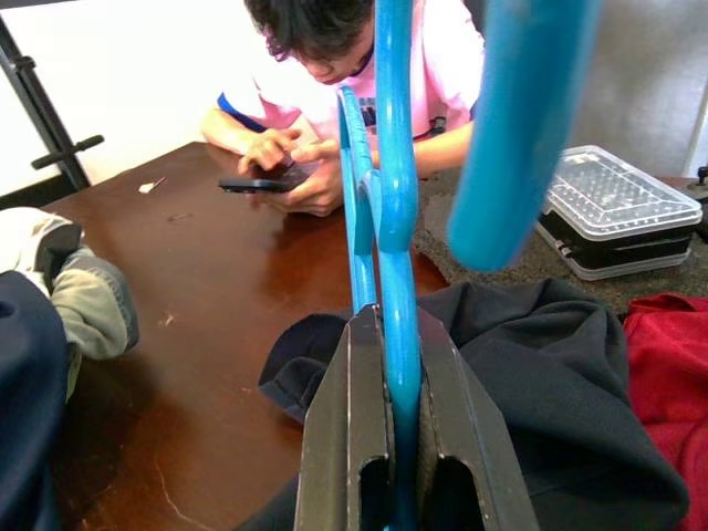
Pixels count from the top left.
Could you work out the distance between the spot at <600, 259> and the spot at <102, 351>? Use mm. I'd say 345 millimetres.
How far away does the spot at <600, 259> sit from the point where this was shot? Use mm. The camera is 304 millimetres from the spot at <600, 259>.
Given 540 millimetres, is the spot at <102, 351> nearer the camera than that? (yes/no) yes
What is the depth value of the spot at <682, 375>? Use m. Estimated at 0.236 metres.
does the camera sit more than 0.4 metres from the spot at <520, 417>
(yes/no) no
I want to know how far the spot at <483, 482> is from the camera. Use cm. I'd estimate 6.0 centimetres.
